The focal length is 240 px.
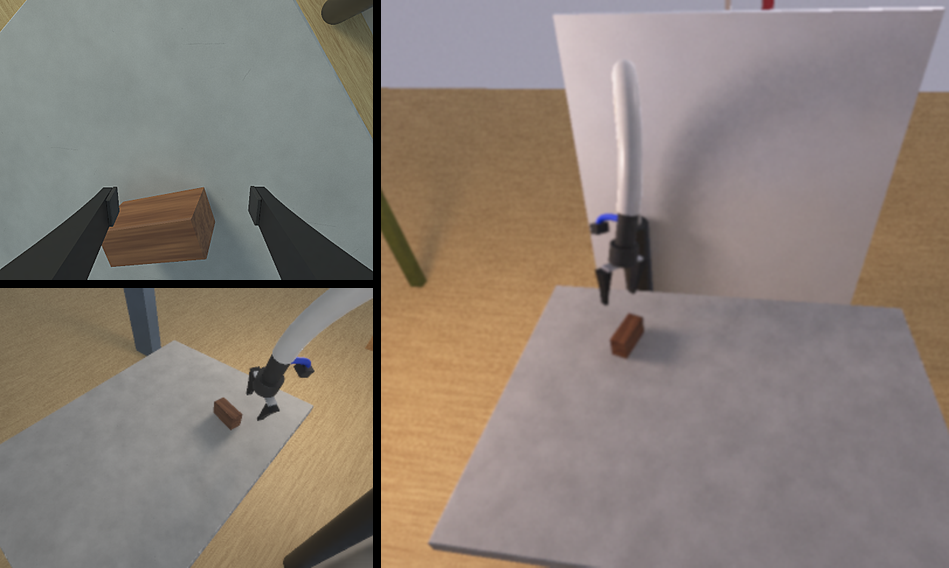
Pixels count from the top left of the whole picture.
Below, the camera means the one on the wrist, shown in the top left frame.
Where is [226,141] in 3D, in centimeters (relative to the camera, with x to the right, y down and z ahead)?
(3.3, 0.1, 20.0)

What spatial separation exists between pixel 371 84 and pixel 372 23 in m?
0.203

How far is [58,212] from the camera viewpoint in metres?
0.271

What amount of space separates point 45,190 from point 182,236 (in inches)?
6.94

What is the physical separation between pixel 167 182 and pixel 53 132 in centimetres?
12.5

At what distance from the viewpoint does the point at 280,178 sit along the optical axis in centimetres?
19.8

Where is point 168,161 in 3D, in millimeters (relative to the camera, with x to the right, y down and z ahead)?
(-16, 19, 219)

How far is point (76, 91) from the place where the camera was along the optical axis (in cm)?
22.2

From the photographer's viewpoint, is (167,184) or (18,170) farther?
(18,170)

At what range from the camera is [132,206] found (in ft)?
0.739

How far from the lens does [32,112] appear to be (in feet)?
0.792

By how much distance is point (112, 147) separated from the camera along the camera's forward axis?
230 mm

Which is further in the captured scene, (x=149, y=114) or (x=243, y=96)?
(x=149, y=114)

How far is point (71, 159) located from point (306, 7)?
0.937 m

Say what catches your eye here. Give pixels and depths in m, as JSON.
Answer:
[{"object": "block", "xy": [161, 229], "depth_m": 0.181}]

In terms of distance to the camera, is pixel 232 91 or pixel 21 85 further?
pixel 21 85

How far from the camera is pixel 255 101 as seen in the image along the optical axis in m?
0.186

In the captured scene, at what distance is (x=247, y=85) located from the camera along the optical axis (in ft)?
0.604
